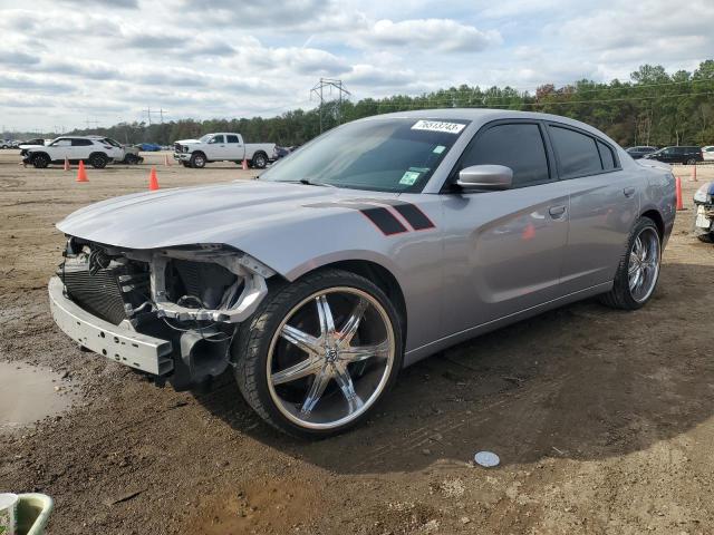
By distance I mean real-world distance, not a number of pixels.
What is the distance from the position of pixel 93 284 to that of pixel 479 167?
2.12m

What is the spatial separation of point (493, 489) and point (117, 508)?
5.09ft

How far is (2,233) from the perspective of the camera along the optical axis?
8.58 metres

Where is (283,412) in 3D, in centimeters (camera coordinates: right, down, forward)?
(-33, 66, 269)

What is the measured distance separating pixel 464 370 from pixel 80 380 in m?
2.37

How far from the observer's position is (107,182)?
1958 cm

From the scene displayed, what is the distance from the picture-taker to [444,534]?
2.23m

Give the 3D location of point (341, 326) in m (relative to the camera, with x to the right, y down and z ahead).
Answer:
(-0.08, 0.29, 2.94)

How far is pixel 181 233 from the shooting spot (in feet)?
8.54

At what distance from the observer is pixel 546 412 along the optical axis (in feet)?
10.5

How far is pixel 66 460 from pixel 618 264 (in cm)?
410

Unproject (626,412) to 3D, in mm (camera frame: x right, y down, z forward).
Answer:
(1469, 794, 3219)

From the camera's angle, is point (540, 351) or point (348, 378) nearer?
point (348, 378)

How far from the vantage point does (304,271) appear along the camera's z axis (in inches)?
103

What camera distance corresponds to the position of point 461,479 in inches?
102

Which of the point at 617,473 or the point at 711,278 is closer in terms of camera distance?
the point at 617,473

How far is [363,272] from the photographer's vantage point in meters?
3.02

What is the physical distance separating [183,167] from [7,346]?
1184 inches

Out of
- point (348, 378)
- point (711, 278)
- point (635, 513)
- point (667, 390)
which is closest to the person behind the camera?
point (635, 513)

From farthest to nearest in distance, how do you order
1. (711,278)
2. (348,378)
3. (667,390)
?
(711,278)
(667,390)
(348,378)

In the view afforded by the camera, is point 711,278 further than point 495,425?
Yes

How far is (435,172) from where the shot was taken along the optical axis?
337 centimetres

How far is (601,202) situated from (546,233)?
837 millimetres
